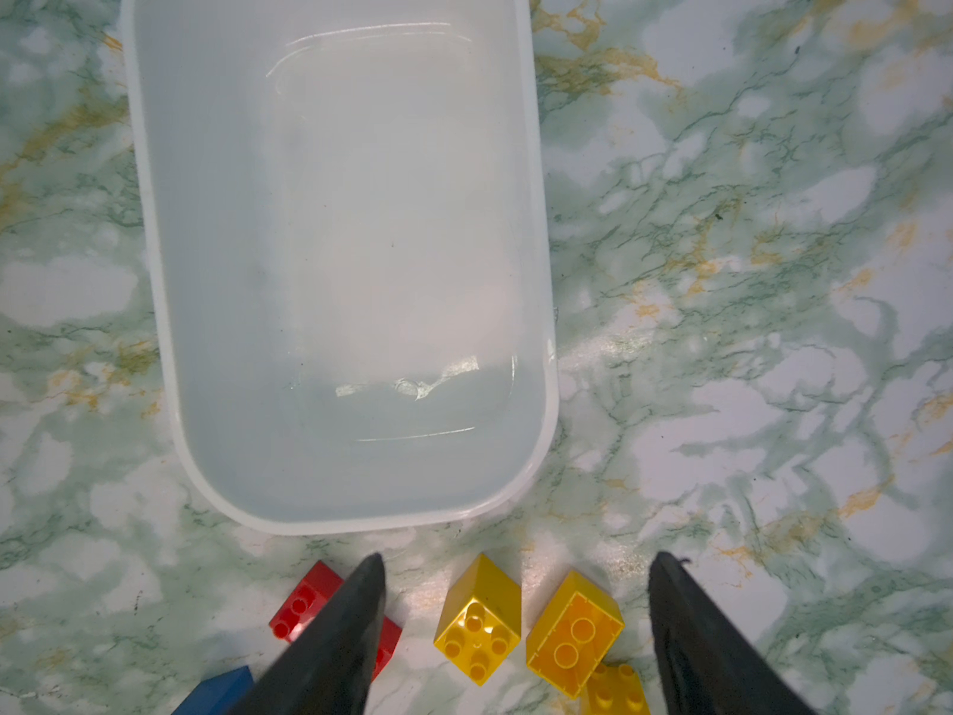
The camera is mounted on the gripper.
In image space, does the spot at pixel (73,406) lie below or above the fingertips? above
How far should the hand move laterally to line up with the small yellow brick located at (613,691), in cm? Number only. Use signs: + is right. 1.5
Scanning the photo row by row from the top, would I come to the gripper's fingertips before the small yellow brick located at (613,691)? yes
